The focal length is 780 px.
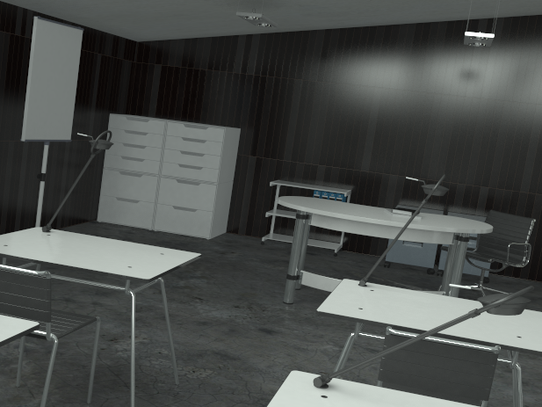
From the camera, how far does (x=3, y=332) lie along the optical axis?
2.24 meters

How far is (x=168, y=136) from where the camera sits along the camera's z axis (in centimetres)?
807

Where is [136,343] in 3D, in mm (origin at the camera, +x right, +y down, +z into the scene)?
(-761, 790, 4392)

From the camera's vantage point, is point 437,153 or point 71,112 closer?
point 71,112

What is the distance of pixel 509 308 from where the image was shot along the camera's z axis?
1800mm

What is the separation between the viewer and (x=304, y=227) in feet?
18.6

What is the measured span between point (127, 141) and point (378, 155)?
104 inches

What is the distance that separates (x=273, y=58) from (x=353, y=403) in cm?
666

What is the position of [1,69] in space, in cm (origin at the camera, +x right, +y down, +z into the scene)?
(-217, -108, 620)

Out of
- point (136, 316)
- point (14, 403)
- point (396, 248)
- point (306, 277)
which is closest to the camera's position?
point (14, 403)

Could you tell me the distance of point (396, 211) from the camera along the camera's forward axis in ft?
18.7

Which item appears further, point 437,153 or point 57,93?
point 437,153

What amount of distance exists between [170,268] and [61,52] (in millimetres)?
3519

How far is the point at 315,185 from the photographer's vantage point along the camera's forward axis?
8375 millimetres

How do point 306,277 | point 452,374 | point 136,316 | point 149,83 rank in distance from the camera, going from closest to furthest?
1. point 452,374
2. point 136,316
3. point 306,277
4. point 149,83

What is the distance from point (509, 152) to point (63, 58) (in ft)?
14.6

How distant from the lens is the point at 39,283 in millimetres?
2907

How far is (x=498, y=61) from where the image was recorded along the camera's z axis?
25.8 feet

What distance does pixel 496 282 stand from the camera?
765cm

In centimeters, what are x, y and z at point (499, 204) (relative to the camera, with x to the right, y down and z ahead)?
(231, 1, 797)

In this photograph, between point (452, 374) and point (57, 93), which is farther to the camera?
point (57, 93)

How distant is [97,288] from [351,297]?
2.74 meters

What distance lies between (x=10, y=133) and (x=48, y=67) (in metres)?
0.72
